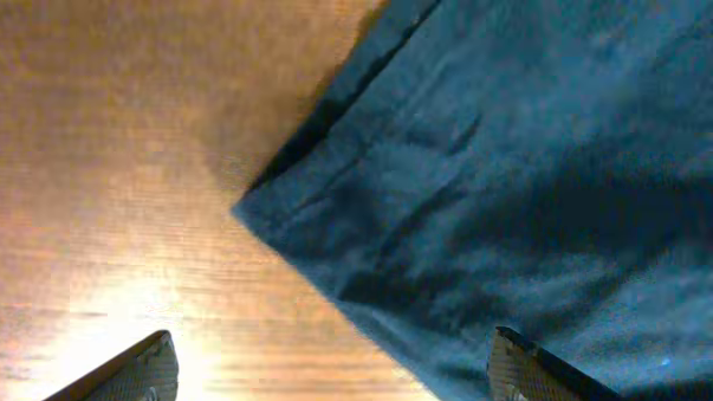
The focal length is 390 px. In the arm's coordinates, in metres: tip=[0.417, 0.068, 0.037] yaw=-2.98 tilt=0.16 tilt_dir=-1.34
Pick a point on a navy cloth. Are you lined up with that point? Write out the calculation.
Navy cloth: pixel (480, 199)
Where the gripper would land: (334, 271)
Gap right in the picture ≈ 0.050 m
Gap up in the picture ≈ 0.027 m
Picture right, in the arm's axes = (cos(yaw), sin(yaw)) = (cos(-2.98), sin(-2.98)) = (-0.987, -0.161)
Picture up, in the arm's axes = (-sin(yaw), cos(yaw)) = (0.161, -0.987)
Move = gap right · picture right + gap up · picture up = 0.050 · (-0.987, -0.161) + 0.027 · (0.161, -0.987) = (-0.045, -0.035) m
Goal = tip + move = (0.417, 0.068) + (-0.045, -0.035) = (0.372, 0.033) m
Length of the move = √((-0.045)² + (-0.035)²) = 0.057 m
Lined up (within 0.02 m)? 0.057 ≥ 0.02, so no
